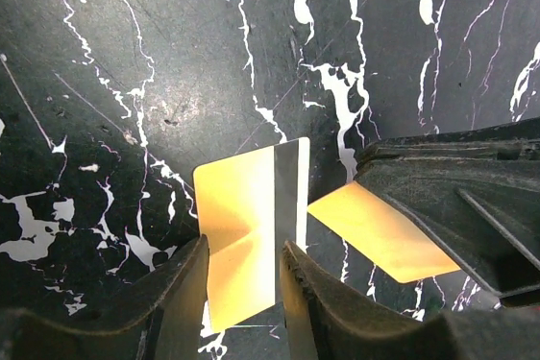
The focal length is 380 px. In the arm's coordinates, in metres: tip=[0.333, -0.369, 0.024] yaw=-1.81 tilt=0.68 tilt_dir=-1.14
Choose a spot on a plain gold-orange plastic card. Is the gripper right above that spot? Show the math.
Plain gold-orange plastic card: at (352, 211)
Going straight down, the gripper lands at: (229, 234)
Gap right in the image ~ 0.058 m
Gap up in the image ~ 0.000 m
Image right, in the arm's axes = (cos(yaw), sin(yaw)) = (cos(-1.81), sin(-1.81)) = (-0.237, -0.972)
Image up, in the arm's axes = (-sin(yaw), cos(yaw)) = (0.972, -0.237)
Move = gap right * image right + gap up * image up = 0.058 * (-0.237, -0.972) + 0.000 * (0.972, -0.237) = (-0.014, -0.056) m
New position = tip + move = (0.333, -0.369) + (-0.014, -0.056) = (0.319, -0.425) m
Distance to move = sqrt((-0.014)**2 + (-0.056)**2) = 0.058 m
Lined up (within 0.02 m)? 0.058 >= 0.02, so no
